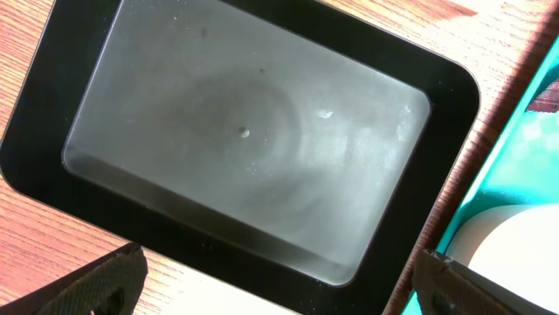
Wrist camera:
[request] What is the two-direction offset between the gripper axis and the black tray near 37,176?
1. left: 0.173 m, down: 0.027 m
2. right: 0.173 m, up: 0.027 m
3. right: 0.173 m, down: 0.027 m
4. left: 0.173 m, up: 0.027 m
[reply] 1. left: 0.173 m, down: 0.027 m
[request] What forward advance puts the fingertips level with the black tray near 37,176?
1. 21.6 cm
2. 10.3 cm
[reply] 2. 10.3 cm
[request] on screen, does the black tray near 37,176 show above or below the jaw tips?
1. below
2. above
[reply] 2. above
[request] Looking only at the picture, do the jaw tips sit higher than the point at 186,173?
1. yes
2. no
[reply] 2. no
